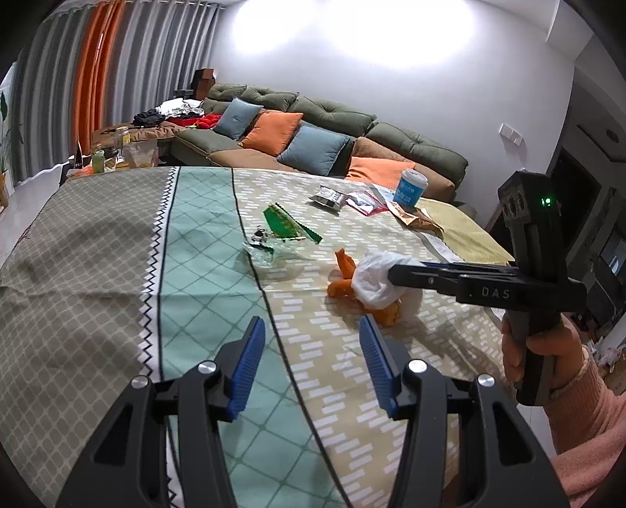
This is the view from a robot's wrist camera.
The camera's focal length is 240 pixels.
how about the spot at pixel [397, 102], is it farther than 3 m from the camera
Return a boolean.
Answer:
false
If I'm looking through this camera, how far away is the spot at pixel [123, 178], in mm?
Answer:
approximately 249 mm
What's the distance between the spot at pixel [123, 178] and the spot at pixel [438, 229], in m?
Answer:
approximately 0.540 m
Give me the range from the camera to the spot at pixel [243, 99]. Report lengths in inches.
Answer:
approximately 75.3 in
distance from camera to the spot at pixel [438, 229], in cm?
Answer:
approximately 41.4 cm
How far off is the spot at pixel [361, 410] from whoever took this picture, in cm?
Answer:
approximately 13.5 cm
